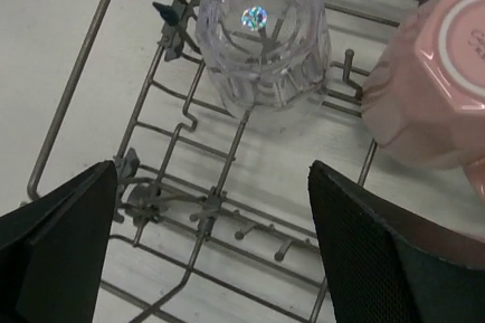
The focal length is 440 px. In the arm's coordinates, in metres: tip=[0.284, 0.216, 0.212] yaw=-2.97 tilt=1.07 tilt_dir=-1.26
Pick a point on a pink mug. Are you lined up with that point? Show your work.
Pink mug: pixel (464, 86)
Where the gripper would land if lowered vertically: (277, 174)
Gap right in the picture ~ 0.094 m
Gap up in the picture ~ 0.030 m
Picture right, in the arm's axes = (cos(yaw), sin(yaw)) = (cos(-2.97), sin(-2.97)) = (-0.985, -0.171)
Picture up, in the arm's axes = (-sin(yaw), cos(yaw)) = (0.171, -0.985)
Move = gap right * picture right + gap up * picture up = 0.094 * (-0.985, -0.171) + 0.030 * (0.171, -0.985) = (-0.087, -0.046) m
New position = tip + move = (0.284, 0.216) + (-0.087, -0.046) = (0.197, 0.170) m
Distance to move = sqrt((-0.087)**2 + (-0.046)**2) = 0.098 m
Lined up (within 0.02 m)? 0.098 >= 0.02, so no
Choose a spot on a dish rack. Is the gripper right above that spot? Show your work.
Dish rack: pixel (149, 189)
Where the gripper would land if lowered vertically: (277, 174)
Gap right in the picture ~ -0.092 m
Gap up in the picture ~ -0.011 m
Picture right, in the arm's axes = (cos(yaw), sin(yaw)) = (cos(-2.97), sin(-2.97)) = (-0.985, -0.171)
Picture up, in the arm's axes = (-sin(yaw), cos(yaw)) = (0.171, -0.985)
Move = gap right * picture right + gap up * picture up = -0.092 * (-0.985, -0.171) + (-0.011) * (0.171, -0.985) = (0.089, 0.027) m
New position = tip + move = (0.284, 0.216) + (0.089, 0.027) = (0.373, 0.243) m
Distance to move = sqrt(0.089**2 + 0.027**2) = 0.093 m
Lined up (within 0.02 m)? 0.093 >= 0.02, so no
